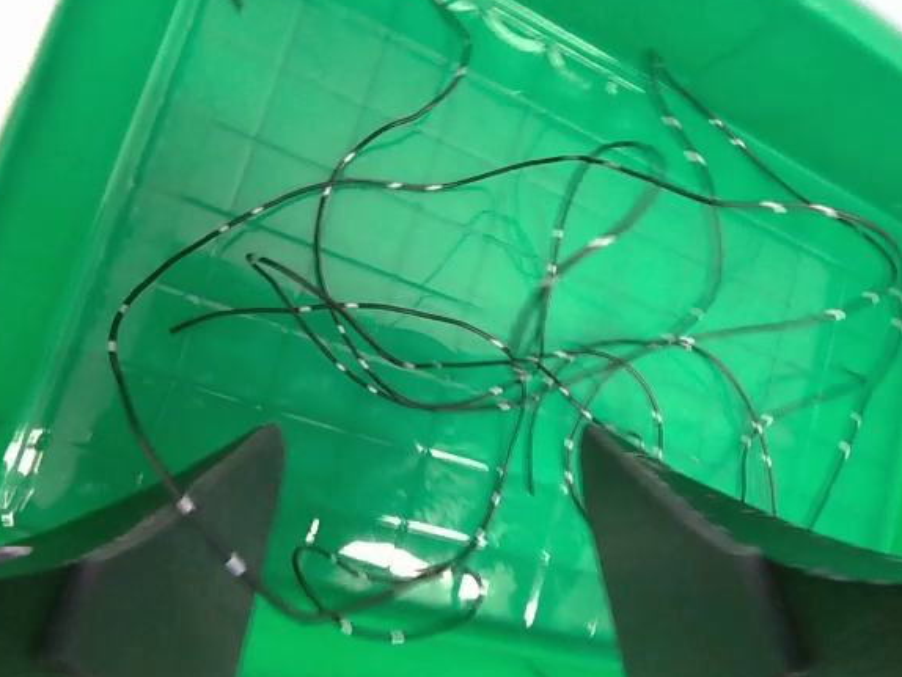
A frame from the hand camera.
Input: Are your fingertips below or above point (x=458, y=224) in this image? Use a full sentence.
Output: The fingertips appear below point (x=458, y=224) in the image.
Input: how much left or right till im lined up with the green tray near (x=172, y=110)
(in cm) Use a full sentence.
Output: The lateral shift required before the jaws line up with the green tray near (x=172, y=110) is 7 cm left.
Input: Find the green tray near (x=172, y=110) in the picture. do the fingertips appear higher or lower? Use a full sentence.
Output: The fingertips are lower in the picture.
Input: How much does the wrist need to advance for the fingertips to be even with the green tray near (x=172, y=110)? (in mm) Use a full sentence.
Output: The fingertips would draw level with the green tray near (x=172, y=110) after a forward move of 95 mm.
